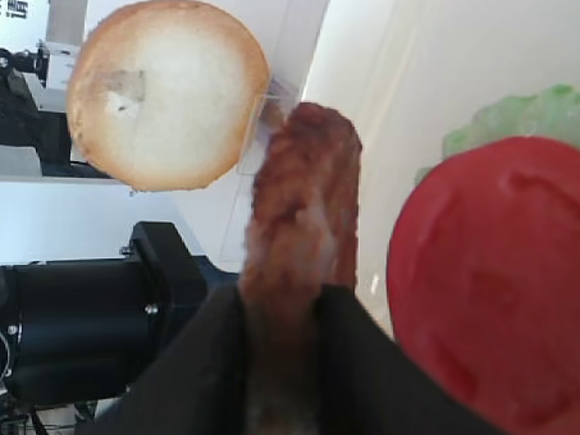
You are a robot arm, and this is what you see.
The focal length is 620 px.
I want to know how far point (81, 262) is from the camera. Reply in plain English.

Close to 447 mm.

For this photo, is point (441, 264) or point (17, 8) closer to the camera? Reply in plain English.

That would be point (441, 264).

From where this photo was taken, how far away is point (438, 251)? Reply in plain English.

The camera is 179 mm from point (438, 251).

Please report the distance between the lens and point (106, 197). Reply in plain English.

Approximately 948 mm.

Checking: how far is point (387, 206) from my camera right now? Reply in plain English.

Around 245 mm.

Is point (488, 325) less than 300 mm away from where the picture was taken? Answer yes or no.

Yes.

